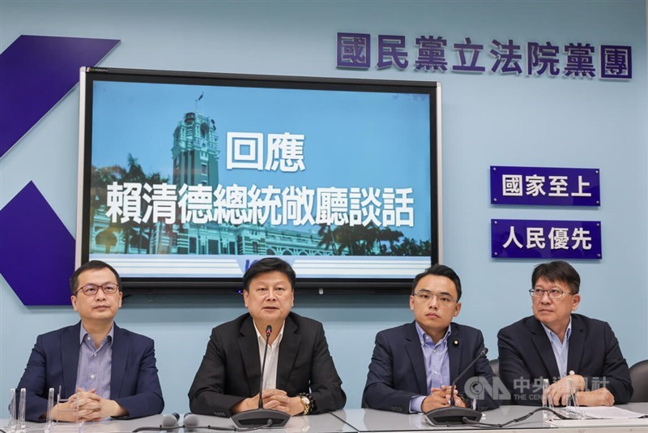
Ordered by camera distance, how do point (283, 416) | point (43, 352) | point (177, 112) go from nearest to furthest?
point (283, 416) → point (43, 352) → point (177, 112)

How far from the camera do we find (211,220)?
3781mm

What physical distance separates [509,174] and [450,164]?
35 centimetres

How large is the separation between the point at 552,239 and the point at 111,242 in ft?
8.03

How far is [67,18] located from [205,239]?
140 cm

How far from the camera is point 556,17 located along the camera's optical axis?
167 inches

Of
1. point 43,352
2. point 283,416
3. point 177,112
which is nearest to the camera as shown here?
point 283,416

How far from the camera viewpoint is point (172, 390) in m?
3.80

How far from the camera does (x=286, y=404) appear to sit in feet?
8.67

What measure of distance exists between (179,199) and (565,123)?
2279 millimetres

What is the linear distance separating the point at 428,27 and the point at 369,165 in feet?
2.97

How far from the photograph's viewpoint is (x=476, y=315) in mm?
4055

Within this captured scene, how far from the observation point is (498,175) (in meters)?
4.09

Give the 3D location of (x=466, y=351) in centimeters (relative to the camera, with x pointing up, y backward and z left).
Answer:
(-59, -312, -62)

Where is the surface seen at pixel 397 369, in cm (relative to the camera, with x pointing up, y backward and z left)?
(-66, -309, -32)

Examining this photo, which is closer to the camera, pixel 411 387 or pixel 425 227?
pixel 411 387

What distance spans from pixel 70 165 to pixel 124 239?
501mm

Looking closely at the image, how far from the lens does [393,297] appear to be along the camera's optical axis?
397cm

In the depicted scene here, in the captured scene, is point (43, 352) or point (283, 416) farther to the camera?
point (43, 352)

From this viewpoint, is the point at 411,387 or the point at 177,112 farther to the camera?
the point at 177,112

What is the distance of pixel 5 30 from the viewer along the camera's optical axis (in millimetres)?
3771

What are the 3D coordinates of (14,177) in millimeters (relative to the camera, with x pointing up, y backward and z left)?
(206, -3742, 1620)

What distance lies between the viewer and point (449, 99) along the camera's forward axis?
4.12 meters
